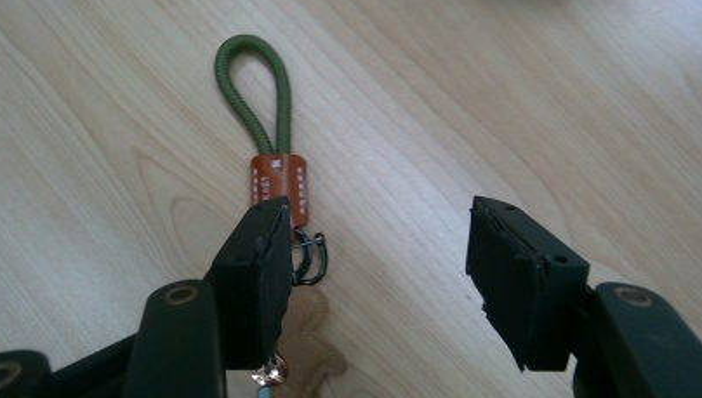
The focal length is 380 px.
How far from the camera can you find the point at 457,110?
18.8 cm

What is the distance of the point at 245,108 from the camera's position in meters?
0.179

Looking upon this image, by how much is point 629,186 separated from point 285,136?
0.551 ft

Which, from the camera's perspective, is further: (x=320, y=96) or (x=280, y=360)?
(x=320, y=96)

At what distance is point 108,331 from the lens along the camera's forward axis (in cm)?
16.4

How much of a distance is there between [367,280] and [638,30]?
0.632ft

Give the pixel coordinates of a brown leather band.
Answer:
[277, 183]

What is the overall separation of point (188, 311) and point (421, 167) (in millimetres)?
138

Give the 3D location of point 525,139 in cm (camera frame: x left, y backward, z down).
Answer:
(-8.6, -18.6, -2.9)

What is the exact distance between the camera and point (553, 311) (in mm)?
71

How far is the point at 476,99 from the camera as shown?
189 millimetres

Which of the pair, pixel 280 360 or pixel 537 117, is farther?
pixel 537 117

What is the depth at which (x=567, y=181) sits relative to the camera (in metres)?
0.183

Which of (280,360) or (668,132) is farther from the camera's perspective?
(668,132)

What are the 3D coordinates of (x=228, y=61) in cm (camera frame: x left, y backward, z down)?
(6.0, -18.4, -6.7)

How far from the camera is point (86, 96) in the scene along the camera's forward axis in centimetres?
18.3

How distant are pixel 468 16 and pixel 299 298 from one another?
0.540 ft

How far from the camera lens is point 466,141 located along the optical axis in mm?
185
